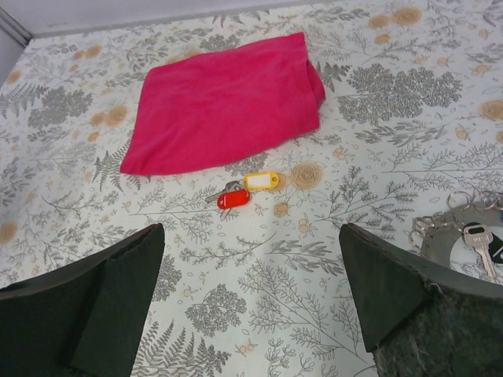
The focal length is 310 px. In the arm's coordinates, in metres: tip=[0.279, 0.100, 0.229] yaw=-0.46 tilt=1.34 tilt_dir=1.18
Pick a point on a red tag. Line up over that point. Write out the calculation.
Red tag: pixel (238, 198)
Where the gripper would land: (310, 293)
Gap right in the image ≈ -0.083 m
Gap up in the image ≈ 0.121 m
Image right, in the arm's axes = (cos(yaw), sin(yaw)) = (cos(-0.46), sin(-0.46)) = (0.896, -0.444)
Image up, in the arm's axes = (-sin(yaw), cos(yaw)) = (0.444, 0.896)
Move = gap right × image right + gap up × image up = -0.083 × (0.896, -0.444) + 0.121 × (0.444, 0.896) = (-0.021, 0.145) m
Target = tip + move = (0.279, 0.100) + (-0.021, 0.145) = (0.258, 0.245) m
Distance to move = √((-0.021)² + 0.145²) = 0.147 m
Lined up before the move (within 0.02 m)? 0.147 ≥ 0.02, so no
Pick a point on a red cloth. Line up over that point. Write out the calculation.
Red cloth: pixel (214, 109)
Where the gripper would land: (310, 293)
Gap right in the image ≈ -0.121 m
Gap up in the image ≈ 0.267 m
Image right, in the arm's axes = (cos(yaw), sin(yaw)) = (cos(-0.46), sin(-0.46)) = (0.896, -0.444)
Image up, in the arm's axes = (-sin(yaw), cos(yaw)) = (0.444, 0.896)
Move = gap right × image right + gap up × image up = -0.121 × (0.896, -0.444) + 0.267 × (0.444, 0.896) = (0.010, 0.293) m
Target = tip + move = (0.279, 0.100) + (0.010, 0.293) = (0.289, 0.393) m
Distance to move = √(0.010² + 0.293²) = 0.293 m
Lined up before the move (within 0.02 m)? 0.293 ≥ 0.02, so no
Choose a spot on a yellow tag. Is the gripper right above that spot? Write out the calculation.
Yellow tag: pixel (266, 180)
Where the gripper would land: (310, 293)
Gap right in the image ≈ -0.046 m
Gap up in the image ≈ 0.143 m
Image right, in the arm's axes = (cos(yaw), sin(yaw)) = (cos(-0.46), sin(-0.46)) = (0.896, -0.444)
Image up, in the arm's axes = (-sin(yaw), cos(yaw)) = (0.444, 0.896)
Move = gap right × image right + gap up × image up = -0.046 × (0.896, -0.444) + 0.143 × (0.444, 0.896) = (0.022, 0.149) m
Target = tip + move = (0.279, 0.100) + (0.022, 0.149) = (0.301, 0.249) m
Distance to move = √(0.022² + 0.149²) = 0.151 m
Lined up (within 0.02 m)? 0.151 ≥ 0.02, so no
